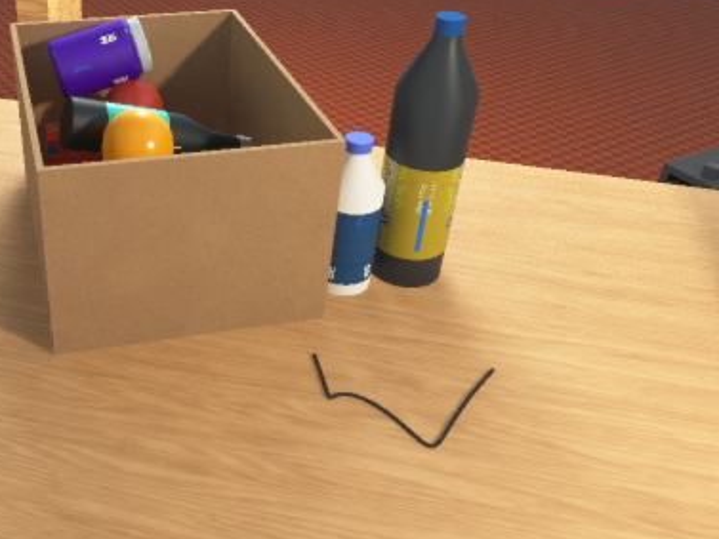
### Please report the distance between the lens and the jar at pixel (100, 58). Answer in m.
1.006 metres

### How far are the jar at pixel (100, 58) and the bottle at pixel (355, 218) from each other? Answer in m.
0.371 metres

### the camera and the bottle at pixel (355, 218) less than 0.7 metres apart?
nope

